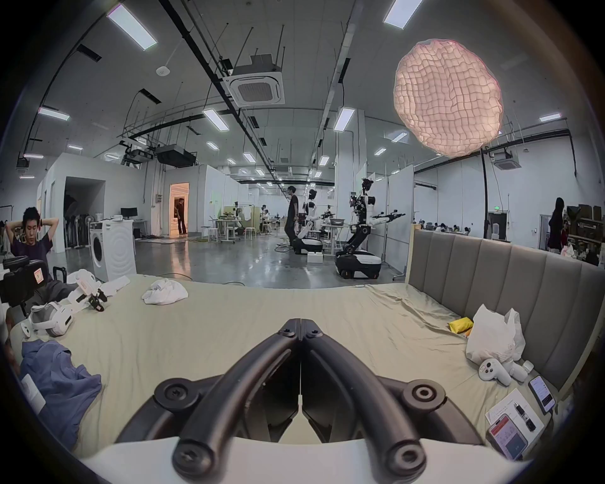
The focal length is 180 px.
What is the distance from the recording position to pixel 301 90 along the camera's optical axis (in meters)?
4.18

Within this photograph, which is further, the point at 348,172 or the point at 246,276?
the point at 348,172

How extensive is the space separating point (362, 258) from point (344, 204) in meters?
3.57

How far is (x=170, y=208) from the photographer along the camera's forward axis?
19.402ft

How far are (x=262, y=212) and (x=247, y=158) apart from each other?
97.19 inches

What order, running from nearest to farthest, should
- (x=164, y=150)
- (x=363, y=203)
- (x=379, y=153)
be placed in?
(x=363, y=203)
(x=164, y=150)
(x=379, y=153)

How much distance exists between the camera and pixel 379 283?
2.36 metres

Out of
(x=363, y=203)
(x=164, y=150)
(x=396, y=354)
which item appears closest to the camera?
(x=396, y=354)

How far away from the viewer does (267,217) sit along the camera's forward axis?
22.525 feet

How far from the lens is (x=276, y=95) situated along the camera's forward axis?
2.60 meters

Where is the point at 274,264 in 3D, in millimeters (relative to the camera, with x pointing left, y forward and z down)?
(531, 3331, 418)

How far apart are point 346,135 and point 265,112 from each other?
10.192ft

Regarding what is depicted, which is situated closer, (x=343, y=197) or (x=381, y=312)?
(x=381, y=312)

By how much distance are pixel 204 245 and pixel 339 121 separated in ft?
16.44

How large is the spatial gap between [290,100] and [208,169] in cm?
401.0

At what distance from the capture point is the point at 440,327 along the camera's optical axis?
0.50m

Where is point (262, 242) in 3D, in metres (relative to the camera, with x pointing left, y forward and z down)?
(1.274, 5.545, 0.013)

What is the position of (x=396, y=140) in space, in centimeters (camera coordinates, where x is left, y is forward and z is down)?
(-376.6, 580.6, -412.1)

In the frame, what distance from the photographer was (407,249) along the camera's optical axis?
245.9cm

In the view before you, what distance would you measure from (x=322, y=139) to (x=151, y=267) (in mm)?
6871

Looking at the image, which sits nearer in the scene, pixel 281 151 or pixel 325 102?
pixel 325 102

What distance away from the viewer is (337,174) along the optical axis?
5703mm

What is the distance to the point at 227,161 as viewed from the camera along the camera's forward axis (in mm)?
6933
